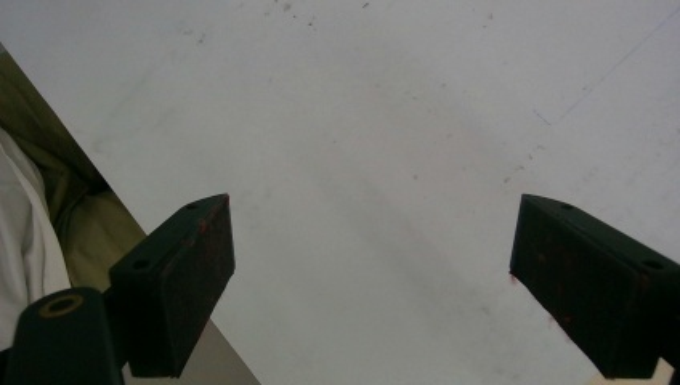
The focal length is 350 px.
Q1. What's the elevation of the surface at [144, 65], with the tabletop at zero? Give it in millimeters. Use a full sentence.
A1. Measured up from the tabletop, the surface at [144, 65] is at 0 mm.

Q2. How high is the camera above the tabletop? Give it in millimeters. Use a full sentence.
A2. The lens's height over the tabletop is 217 mm.

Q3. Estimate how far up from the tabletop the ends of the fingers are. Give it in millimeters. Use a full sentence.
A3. The fingertips are 104 mm off the tabletop.

